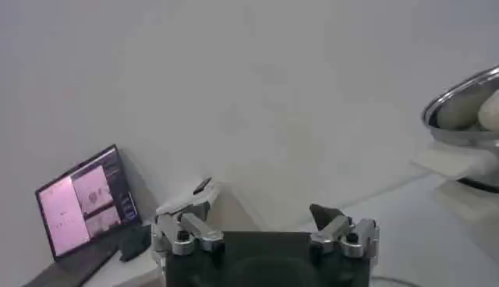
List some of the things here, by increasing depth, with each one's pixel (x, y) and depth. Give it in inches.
- metal bowl: [437, 136]; 12.7 in
- white egg: [488, 115]; 14.9 in
- open laptop: [86, 211]; 31.2 in

